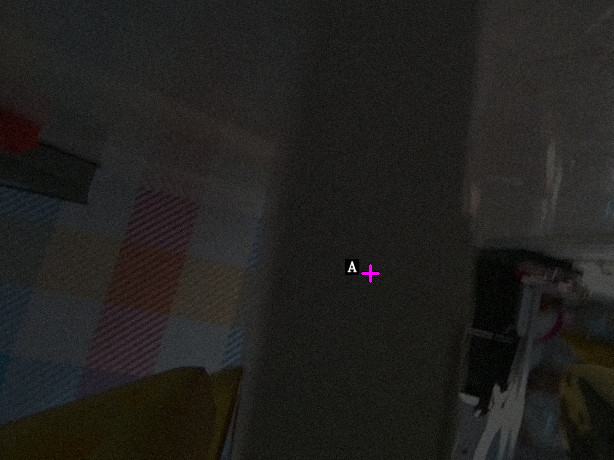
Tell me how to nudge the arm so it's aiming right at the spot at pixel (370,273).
0.2 centimetres to the left, then 2.7 centimetres up
